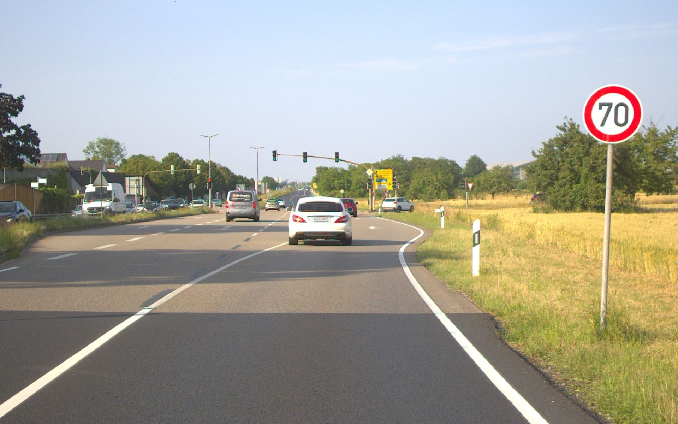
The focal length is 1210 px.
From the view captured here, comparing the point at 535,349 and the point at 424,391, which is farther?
the point at 535,349

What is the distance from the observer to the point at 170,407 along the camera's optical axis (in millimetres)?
8701

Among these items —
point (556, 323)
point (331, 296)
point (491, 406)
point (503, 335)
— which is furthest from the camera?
point (331, 296)

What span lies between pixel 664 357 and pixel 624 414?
3.27m

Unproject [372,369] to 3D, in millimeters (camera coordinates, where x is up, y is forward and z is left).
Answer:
(-1398, 10510, -312)

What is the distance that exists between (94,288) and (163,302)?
2.48m

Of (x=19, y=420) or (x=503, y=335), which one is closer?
(x=19, y=420)

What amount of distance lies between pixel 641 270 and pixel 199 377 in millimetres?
17570

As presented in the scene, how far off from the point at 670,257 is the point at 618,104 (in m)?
12.3

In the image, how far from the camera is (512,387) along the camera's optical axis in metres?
9.58

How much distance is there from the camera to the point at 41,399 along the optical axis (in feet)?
29.2

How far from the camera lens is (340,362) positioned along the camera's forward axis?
35.9 ft

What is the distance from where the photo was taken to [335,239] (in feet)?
112

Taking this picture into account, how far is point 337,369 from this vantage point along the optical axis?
10.5 meters

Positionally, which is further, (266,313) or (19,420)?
(266,313)

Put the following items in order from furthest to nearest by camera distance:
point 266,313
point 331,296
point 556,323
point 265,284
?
point 265,284 → point 331,296 → point 266,313 → point 556,323

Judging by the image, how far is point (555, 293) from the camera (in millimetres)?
17943

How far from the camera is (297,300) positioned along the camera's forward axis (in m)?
17.3

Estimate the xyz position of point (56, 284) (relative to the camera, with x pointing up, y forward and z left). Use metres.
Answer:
(-1.24, 19.56, 4.53)

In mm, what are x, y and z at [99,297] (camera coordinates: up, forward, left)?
(-1271, 17284, 3395)

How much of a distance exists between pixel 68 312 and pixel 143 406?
22.5 ft

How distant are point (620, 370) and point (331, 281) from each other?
1118 cm

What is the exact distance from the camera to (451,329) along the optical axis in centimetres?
1353
